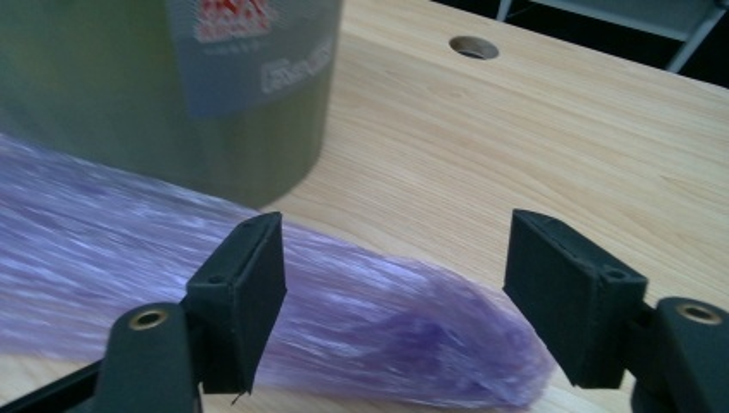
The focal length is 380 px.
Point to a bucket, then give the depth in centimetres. (x=172, y=85), 12.9 cm
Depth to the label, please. around 13.3 cm
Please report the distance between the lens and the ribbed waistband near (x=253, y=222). no ribbed waistband visible
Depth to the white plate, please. no white plate in this image
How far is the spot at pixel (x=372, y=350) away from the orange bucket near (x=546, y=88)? not found
